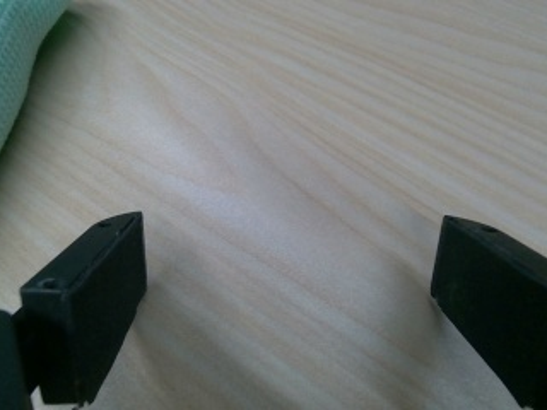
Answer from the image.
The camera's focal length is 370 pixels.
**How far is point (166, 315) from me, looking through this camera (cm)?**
roughly 9.7 cm

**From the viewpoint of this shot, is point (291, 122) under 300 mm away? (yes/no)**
yes

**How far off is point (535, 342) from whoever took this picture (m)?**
roughly 0.066 m

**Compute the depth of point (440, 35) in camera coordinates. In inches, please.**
roughly 6.3 in

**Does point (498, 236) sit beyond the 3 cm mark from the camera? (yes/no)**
yes

